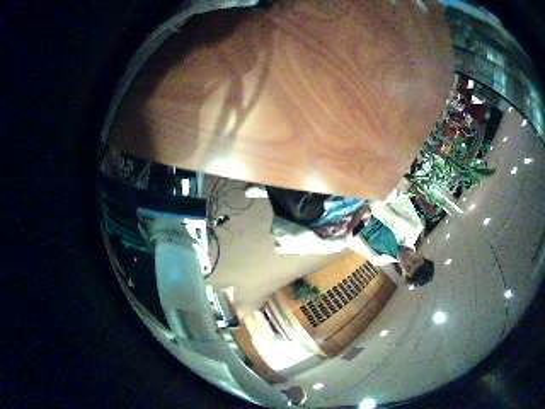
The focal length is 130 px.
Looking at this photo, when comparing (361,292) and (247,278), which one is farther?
(361,292)

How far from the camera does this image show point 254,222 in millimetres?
1126

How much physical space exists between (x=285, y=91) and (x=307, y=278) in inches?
191.41

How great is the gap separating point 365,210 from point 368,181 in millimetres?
421

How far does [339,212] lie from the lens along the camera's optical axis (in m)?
0.541

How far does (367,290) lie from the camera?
146.21 inches

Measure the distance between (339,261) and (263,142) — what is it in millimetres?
5434

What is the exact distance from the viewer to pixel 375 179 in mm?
266

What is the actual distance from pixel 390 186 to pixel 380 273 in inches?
240.23

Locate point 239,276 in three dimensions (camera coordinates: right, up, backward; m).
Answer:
(-1.498, -1.651, -1.553)

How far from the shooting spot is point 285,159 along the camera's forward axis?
0.114 metres

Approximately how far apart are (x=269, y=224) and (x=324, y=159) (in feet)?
4.516

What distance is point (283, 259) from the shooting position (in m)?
2.037

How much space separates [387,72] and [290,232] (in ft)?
1.732

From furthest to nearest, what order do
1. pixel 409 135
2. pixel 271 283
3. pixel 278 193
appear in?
pixel 271 283, pixel 278 193, pixel 409 135

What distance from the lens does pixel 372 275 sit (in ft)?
14.262

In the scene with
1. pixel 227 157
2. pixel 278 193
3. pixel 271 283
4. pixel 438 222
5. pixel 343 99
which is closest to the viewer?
pixel 227 157

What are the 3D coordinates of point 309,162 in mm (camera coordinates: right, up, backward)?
(-19, 18, -134)

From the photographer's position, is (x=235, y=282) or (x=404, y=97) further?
(x=235, y=282)

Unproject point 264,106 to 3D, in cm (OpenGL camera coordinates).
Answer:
(-4.4, 5.3, -7.8)

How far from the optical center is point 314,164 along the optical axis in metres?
0.139

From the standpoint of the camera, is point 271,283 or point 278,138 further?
point 271,283

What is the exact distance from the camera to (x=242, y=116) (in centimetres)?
7.3
